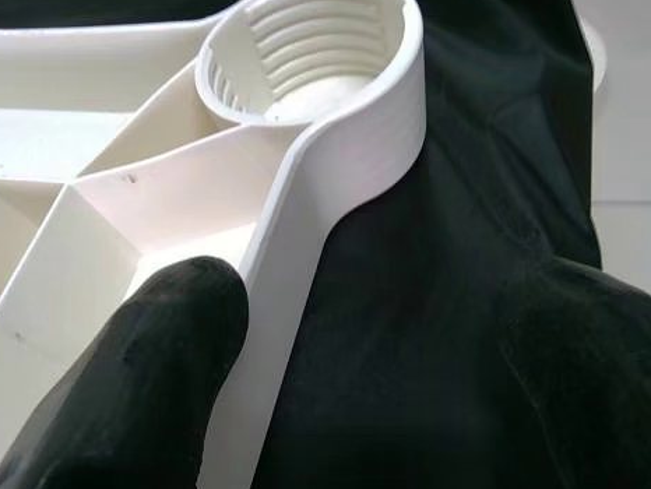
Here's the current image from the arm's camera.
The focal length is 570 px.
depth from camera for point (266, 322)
Roughly 0.116 m
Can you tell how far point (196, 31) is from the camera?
Roughly 0.164 m
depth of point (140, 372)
Roughly 0.066 m
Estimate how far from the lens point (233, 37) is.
Roughly 0.155 m
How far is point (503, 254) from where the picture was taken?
Roughly 0.132 m
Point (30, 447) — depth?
Roughly 0.058 m
